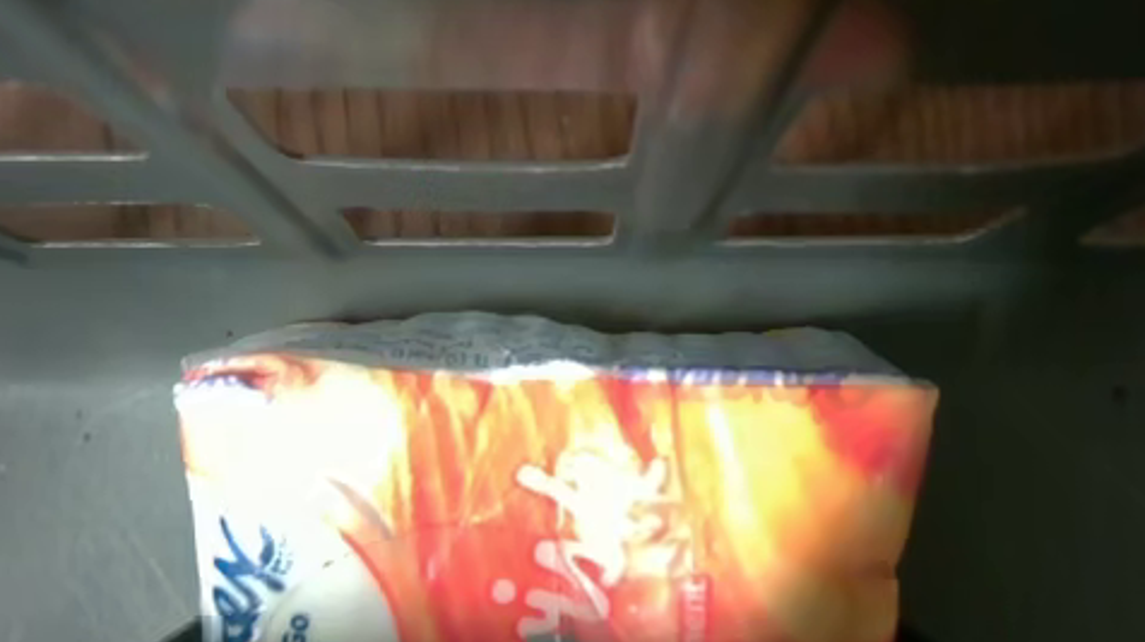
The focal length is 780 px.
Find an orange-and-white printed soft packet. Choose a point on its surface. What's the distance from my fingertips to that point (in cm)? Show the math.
Where the fingertips would meet: pixel (535, 633), depth ≈ 9.5 cm
Orange-and-white printed soft packet: pixel (549, 525), depth ≈ 6.8 cm
Forward = object depth - fingertip depth = 6.8 - 9.5 = -2.7 cm
Right of the fingertips ≈ 0.2 cm
Down from the fingertips ≈ -1.9 cm
Distance = √(forward² + right² + down²) = √((-2.7)² + 0.2² + (-1.9)²) = 3.3 cm
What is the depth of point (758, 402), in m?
0.066
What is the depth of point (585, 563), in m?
0.068
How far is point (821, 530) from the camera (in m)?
0.067
